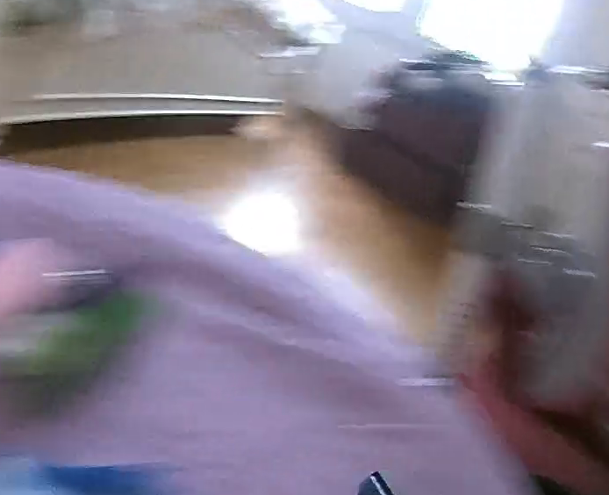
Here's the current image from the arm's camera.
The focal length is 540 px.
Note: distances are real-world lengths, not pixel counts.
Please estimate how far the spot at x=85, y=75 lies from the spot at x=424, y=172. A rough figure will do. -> They're about 1.9 m apart.
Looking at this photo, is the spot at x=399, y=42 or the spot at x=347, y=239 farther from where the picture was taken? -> It would be the spot at x=399, y=42.
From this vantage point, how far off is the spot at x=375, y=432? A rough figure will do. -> I'd say 0.3 m.
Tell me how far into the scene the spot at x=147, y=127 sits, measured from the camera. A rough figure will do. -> Its depth is about 2.4 m.
